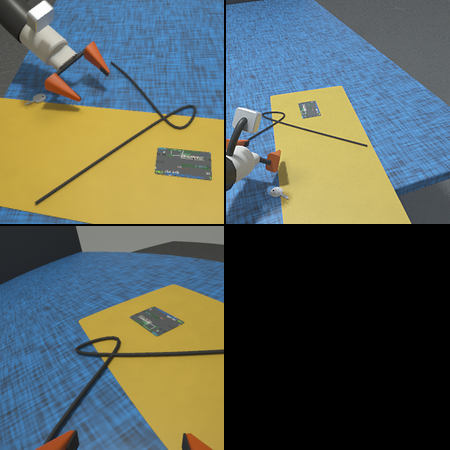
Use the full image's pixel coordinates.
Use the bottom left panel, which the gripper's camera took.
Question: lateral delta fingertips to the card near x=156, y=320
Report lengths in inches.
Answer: Right 1.2 in.

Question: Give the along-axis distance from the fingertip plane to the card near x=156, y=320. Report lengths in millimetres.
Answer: Approx. 207 mm.

